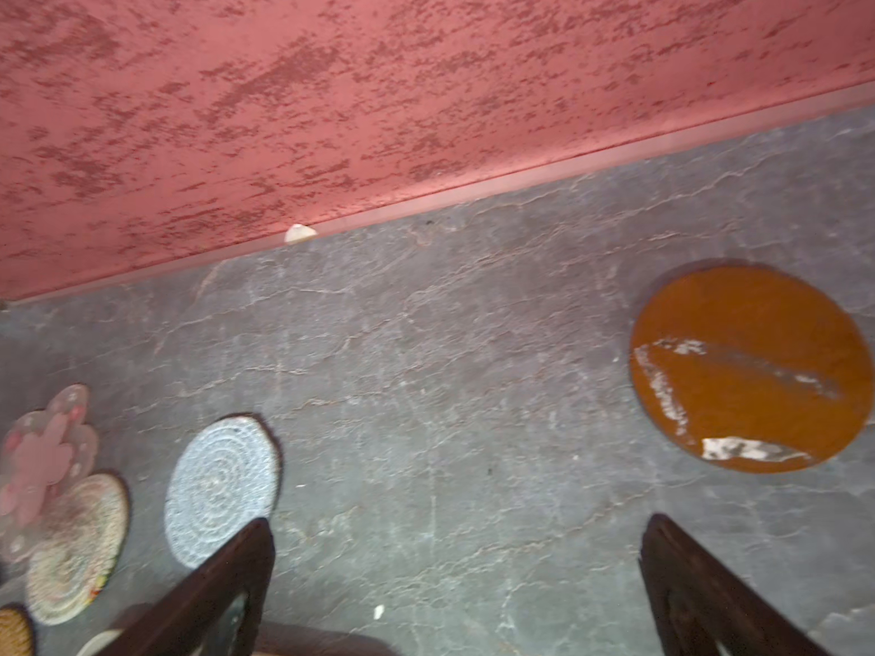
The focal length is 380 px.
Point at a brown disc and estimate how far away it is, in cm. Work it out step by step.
Location: (751, 365)
Edges: (752, 266), (752, 472)
Span in the image = 472 - 266 = 206 px
Actual span ≈ 10.9 cm
Distance from the camera = focal length × actual span / span in the image = 380 × 10.9 / 206 = 20.1 cm
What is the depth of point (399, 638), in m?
0.223
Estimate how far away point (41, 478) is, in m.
0.374
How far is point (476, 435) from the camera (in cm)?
24.9
